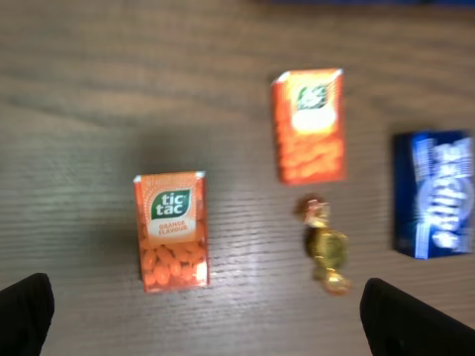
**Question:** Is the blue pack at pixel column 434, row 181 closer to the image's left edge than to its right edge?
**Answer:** no

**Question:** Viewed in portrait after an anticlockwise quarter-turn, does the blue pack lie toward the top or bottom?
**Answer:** top

